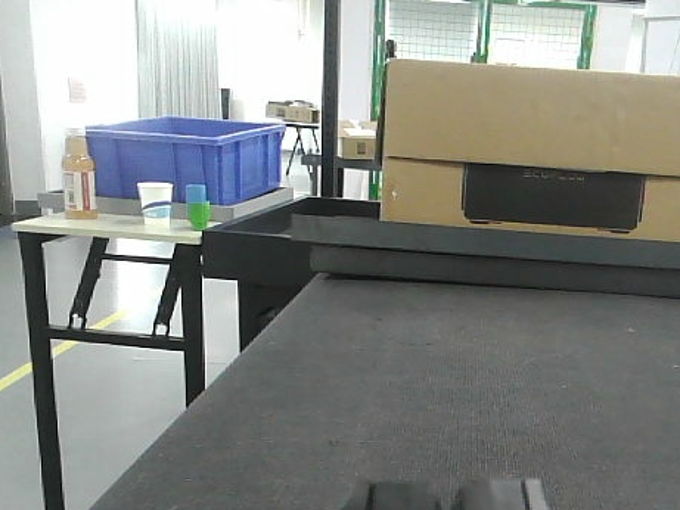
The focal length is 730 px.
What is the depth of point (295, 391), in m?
0.613
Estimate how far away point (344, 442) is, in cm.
52.2
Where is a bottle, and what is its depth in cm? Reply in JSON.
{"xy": [80, 176], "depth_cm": 146.1}
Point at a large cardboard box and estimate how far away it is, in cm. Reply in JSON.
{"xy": [561, 124], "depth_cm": 97.8}
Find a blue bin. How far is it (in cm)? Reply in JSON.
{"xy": [186, 155], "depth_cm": 147.4}
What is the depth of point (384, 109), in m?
1.001
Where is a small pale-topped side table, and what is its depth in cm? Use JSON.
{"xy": [112, 224], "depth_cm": 144.0}
